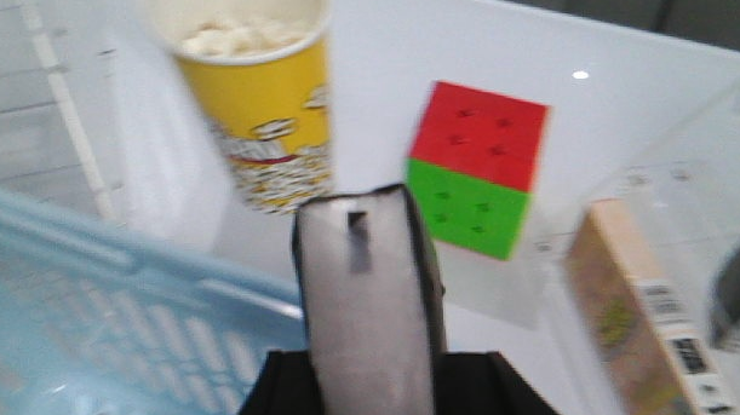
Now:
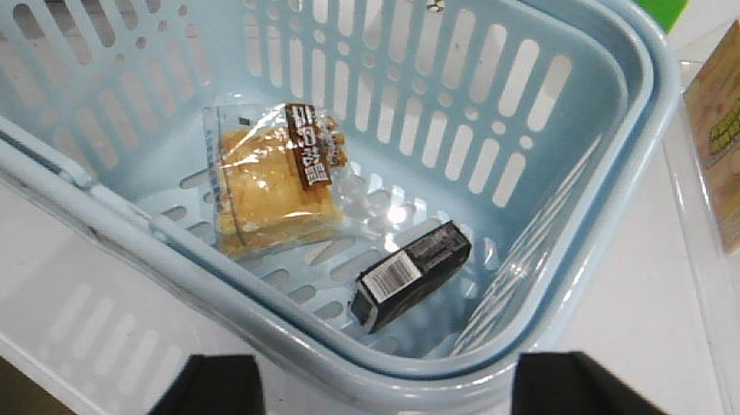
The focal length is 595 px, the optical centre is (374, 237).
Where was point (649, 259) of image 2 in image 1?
out of view
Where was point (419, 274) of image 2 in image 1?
out of view
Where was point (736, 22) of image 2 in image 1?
[591, 208]
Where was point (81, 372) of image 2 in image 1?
out of view
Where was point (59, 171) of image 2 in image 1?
out of view
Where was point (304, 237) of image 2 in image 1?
out of view
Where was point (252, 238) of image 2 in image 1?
out of view
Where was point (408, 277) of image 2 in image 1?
out of view
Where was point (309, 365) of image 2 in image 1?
out of view
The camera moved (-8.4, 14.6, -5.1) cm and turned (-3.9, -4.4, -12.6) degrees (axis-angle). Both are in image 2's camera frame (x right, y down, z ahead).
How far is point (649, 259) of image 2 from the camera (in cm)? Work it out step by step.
Match in image 1: out of view, so can't triangulate
Depth by eye ≈ 43.3 cm
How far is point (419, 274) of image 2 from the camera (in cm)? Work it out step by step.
Match in image 1: out of view, so can't triangulate
Depth by eye ≈ 34.6 cm
